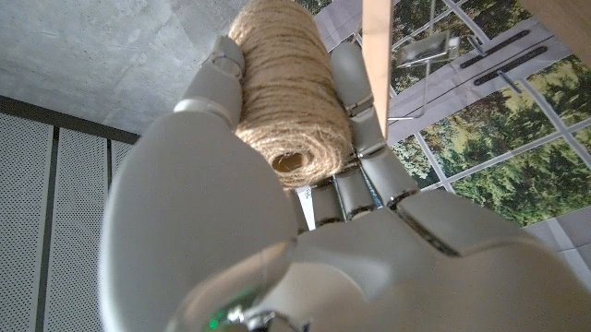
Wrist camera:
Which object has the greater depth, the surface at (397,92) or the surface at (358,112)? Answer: The surface at (397,92).
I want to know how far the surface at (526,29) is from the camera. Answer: Around 42 cm.
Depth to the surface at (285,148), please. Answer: Around 10 cm.
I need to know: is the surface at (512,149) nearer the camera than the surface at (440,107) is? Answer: Yes.
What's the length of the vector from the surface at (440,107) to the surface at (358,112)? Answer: Around 48 cm.
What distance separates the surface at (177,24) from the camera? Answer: Around 87 cm.
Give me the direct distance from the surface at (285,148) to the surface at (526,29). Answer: Around 64 cm.
